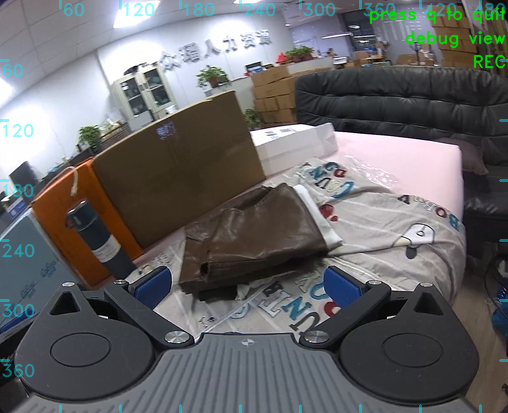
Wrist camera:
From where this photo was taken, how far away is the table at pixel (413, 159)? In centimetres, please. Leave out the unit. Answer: 51.8
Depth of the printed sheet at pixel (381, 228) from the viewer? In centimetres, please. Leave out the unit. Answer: 34.2
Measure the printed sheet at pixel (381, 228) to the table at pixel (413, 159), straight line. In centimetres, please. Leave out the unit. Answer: 33.8
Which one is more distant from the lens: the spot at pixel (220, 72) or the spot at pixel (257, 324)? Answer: spot at pixel (220, 72)
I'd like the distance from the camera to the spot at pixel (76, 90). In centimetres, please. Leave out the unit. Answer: 260.7
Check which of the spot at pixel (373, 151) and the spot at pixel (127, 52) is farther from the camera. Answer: spot at pixel (127, 52)
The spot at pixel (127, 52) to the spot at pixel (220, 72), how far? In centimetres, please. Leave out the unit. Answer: 189.3
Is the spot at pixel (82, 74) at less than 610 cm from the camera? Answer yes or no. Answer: yes
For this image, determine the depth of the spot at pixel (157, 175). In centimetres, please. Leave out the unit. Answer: 55.1
